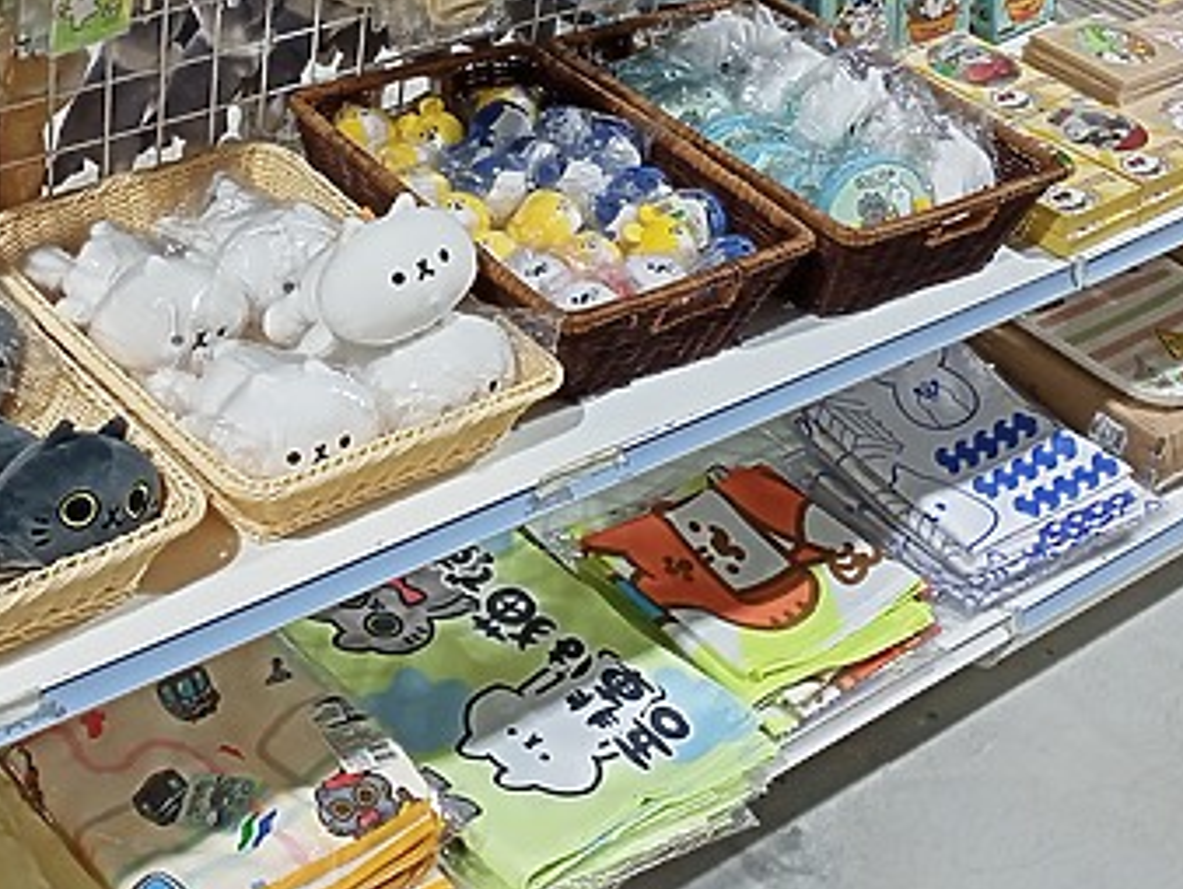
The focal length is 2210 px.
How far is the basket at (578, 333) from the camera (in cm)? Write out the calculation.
Edges: (409, 58), (725, 347)
Real size ≈ 34.7 cm
Size in pixels = √((725 - 409)² + (347 - 58)²) = 428 px
Distance = focal length × real size / size in pixels = 2210 × 34.7 / 428 = 179.2 cm
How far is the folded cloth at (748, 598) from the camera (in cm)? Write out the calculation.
Edges: (568, 530), (934, 624)
Real size ≈ 34.2 cm
Size in pixels = √((934 - 568)² + (624 - 530)²) = 378 px
Distance = focal length × real size / size in pixels = 2210 × 34.2 / 378 = 200.0 cm
